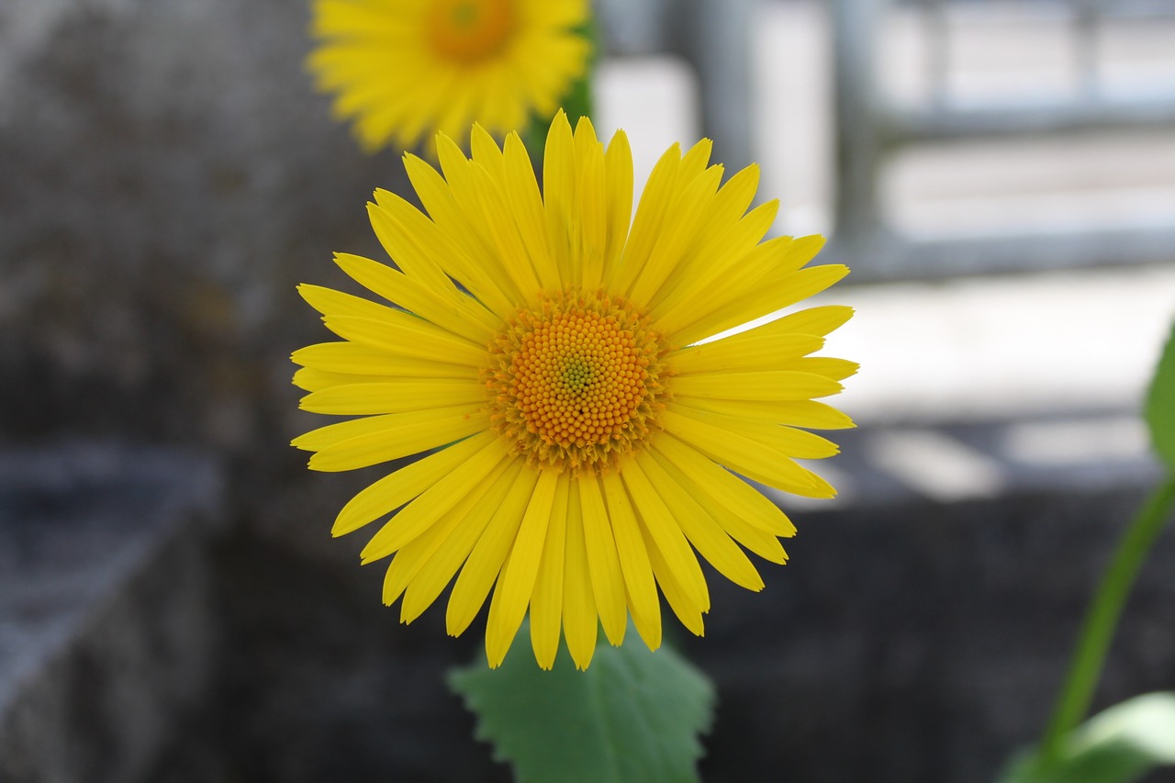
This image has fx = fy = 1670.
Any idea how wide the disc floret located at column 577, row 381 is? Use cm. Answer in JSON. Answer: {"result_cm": 2}
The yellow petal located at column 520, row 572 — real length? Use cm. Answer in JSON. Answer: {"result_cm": 2}
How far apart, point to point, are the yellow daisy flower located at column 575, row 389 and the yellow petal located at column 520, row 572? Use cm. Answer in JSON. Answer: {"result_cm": 2}
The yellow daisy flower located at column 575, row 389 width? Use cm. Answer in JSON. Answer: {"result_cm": 6}
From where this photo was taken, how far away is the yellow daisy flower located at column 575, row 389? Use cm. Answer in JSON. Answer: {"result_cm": 18}
